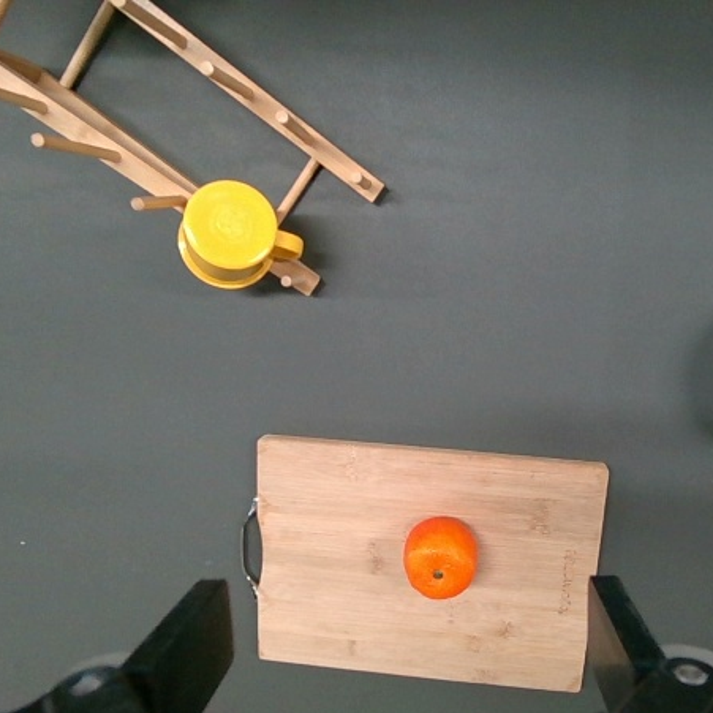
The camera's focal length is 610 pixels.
how wide would u say the orange is
Answer: Roughly 6.4 cm
What's the distance from my viewpoint to the orange?
Answer: Roughly 53.4 cm
